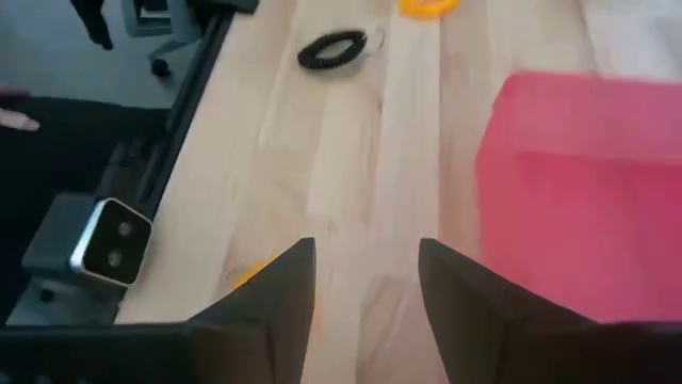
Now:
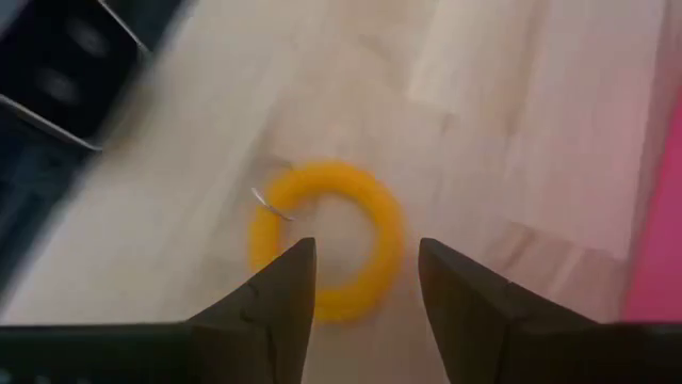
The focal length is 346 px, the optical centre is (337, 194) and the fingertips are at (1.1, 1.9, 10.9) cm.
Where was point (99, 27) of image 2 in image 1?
[128, 220]
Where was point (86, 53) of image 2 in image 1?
[123, 236]
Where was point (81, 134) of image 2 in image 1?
[128, 281]
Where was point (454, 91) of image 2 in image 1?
[332, 205]
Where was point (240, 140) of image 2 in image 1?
[215, 259]
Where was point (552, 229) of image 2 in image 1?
[396, 275]
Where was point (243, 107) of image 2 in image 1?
[214, 238]
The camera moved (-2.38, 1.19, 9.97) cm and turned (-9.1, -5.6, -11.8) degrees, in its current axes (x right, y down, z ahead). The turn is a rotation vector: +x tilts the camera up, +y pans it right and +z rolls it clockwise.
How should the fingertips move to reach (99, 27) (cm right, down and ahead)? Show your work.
Same point in image 1: (128, 220)
Lens distortion: small
Corrected for the turn = (128, 220) rotated by (9.1, 5.6, 11.8) degrees = (174, 127)
Disparity in y = 127 - 27 = 100 px
Pixels from centre = 127 - 194 = -67 px
Depth = (focal length * move down - pixels from centre * move ahead) / disparity = (346 * 1.19 - (-67) * 9.97) / 100 = (411.74 - (-667.99)) / 100 = 1079.73 / 100 = 10.8 cm
Right of the camera = (x - centre x) * depth / focal length = (99 - 337) * 10.8 / 346 = -7.4 cm
Down from the camera = (y - centre y) * depth / focal length = (27 - 194) * 10.8 / 346 = -5.2 cm
Offset = (right, down, depth) - fingertips = (-7.4, -5.2, 10.8) - (1.1, 1.9, 10.9) = (-8.5, -7.1, -0.1) cm
Between the fingers? no
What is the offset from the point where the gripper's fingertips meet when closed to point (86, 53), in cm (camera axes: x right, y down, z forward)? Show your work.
Same point in image 1: (123, 236)
Lens distortion: small
Corrected for the turn = (123, 236) rotated by (9.1, 5.6, 11.8) degrees = (168, 141)
Disparity in y = 141 - 53 = 88 px
Pixels from centre = 141 - 194 = -53 px
Depth = (focal length * move down - pixels from centre * move ahead) / disparity = (346 * 1.19 - (-53) * 9.97) / 88 = (411.74 - (-528.41)) / 88 = 940.15 / 88 = 10.7 cm
Right of the camera = (x - centre x) * depth / focal length = (86 - 337) * 10.7 / 346 = -7.8 cm
Down from the camera = (y - centre y) * depth / focal length = (53 - 194) * 10.7 / 346 = -4.4 cm
Offset = (right, down, depth) - fingertips = (-7.8, -4.4, 10.7) - (1.1, 1.9, 10.9) = (-8.9, -6.3, -0.2) cm
Between the fingers? no
